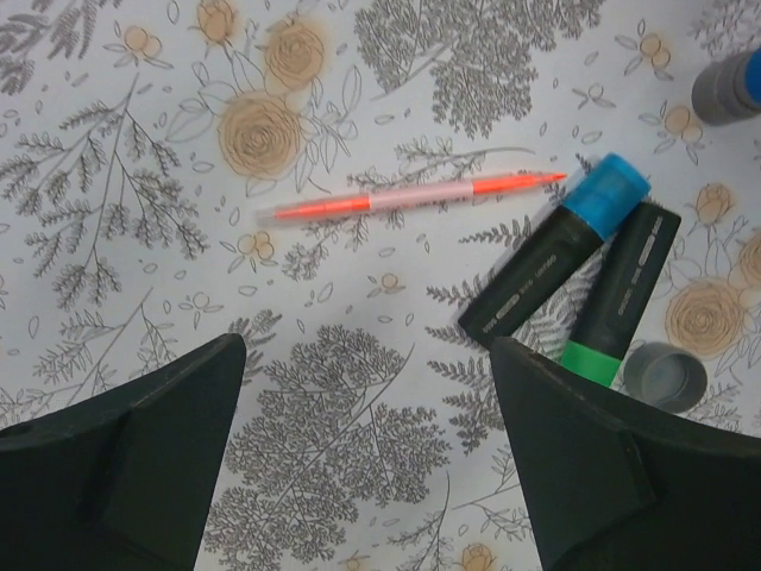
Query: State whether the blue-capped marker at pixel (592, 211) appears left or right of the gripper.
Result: right
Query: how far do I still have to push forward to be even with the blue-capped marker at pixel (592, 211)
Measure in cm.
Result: 8.0 cm
